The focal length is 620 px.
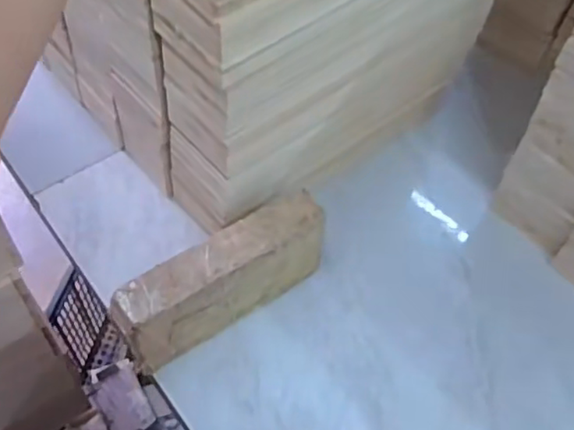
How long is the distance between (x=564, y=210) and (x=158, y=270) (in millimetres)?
397

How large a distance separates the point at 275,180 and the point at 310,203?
0.049 meters

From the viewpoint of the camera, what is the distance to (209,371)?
58.4 centimetres

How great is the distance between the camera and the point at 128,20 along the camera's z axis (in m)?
0.529

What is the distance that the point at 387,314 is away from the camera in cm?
64.4

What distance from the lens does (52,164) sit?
2.527 ft

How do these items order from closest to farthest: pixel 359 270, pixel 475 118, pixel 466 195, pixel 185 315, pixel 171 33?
pixel 171 33 < pixel 185 315 < pixel 359 270 < pixel 466 195 < pixel 475 118

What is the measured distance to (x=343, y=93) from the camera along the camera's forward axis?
0.610 metres

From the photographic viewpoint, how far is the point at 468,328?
640 mm

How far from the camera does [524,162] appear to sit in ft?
2.149

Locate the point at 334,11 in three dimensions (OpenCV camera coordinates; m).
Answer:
(0.034, -0.156, 0.511)

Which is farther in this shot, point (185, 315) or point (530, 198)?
point (530, 198)

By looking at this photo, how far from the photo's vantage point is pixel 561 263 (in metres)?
0.674

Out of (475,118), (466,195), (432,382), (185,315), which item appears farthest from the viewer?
(475,118)

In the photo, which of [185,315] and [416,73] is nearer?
[185,315]

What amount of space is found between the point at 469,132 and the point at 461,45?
12.0 centimetres

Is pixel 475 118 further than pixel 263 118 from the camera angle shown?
Yes

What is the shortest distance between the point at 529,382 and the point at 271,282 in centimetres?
26.2

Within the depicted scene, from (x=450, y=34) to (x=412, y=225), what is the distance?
199 mm

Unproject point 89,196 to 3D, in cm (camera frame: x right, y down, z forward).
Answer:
(-23.1, -2.0, 70.5)

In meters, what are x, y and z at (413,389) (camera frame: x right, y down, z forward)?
(0.119, 0.169, 0.600)

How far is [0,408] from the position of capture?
63.7cm

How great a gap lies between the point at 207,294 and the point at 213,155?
0.401ft
